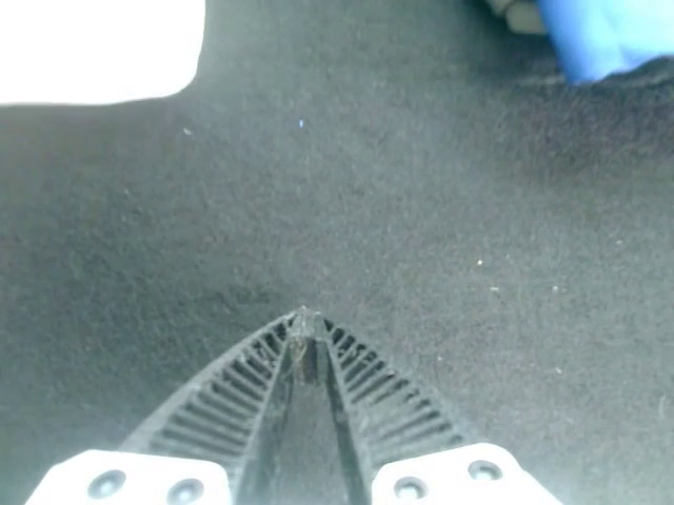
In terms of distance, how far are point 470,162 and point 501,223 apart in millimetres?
27

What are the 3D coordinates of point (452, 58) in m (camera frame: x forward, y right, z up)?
(0.192, 0.040, 0.078)

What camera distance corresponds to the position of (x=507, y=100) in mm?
190

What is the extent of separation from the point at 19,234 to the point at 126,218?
3.7cm

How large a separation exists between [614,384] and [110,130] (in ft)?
0.680

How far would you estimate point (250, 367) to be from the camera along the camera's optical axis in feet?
0.346

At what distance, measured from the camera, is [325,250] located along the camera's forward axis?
17.5 centimetres

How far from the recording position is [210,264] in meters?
0.171

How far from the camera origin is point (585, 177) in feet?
0.615

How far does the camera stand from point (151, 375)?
0.163 metres

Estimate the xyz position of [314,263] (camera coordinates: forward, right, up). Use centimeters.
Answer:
(17.4, -1.4, -0.4)

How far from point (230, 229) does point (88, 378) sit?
0.069m

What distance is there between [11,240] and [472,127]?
174 mm

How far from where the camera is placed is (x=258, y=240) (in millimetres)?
174

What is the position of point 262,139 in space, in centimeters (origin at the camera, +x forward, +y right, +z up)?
(18.0, -3.4, 4.3)

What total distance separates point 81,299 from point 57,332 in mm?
13

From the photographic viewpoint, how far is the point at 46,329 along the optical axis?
0.536ft

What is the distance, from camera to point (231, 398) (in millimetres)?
97
